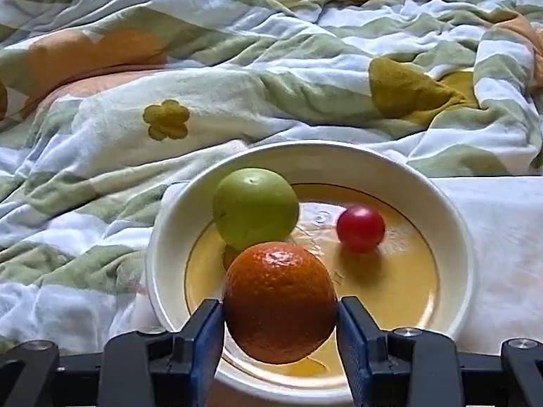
Prompt: After a horizontal flip (left swapped with right), which half of the image would the red cherry tomato at <361, 229> be in, right or left?
Response: left

Prompt: If the green fruit at <255, 207> and the red cherry tomato at <361, 229> are sorted by x with reverse=True, which ends up last, the green fruit at <255, 207> or the red cherry tomato at <361, 229>?
Response: the green fruit

